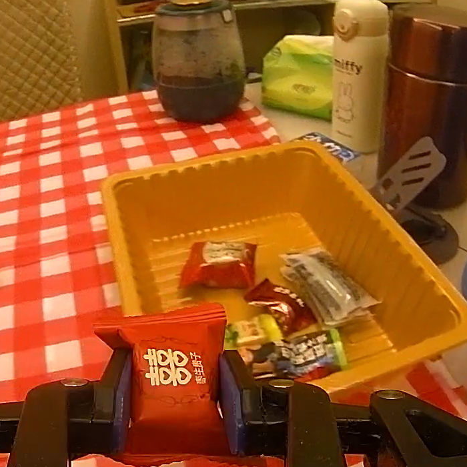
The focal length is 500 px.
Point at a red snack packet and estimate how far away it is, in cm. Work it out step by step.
Pixel: (215, 263)
Opposite edges: (185, 264), (253, 265)
Size in the image = sqrt((253 - 185)^2 + (265 - 264)^2) = 68 px
Physical size ≈ 5.7 cm
Depth = focal length * physical size / size in the image = 500 * 5.7 / 68 = 41.9 cm
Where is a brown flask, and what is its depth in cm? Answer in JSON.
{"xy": [437, 86], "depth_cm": 40.2}
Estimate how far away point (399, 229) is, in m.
0.349
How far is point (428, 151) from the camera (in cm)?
39.4
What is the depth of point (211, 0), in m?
0.606
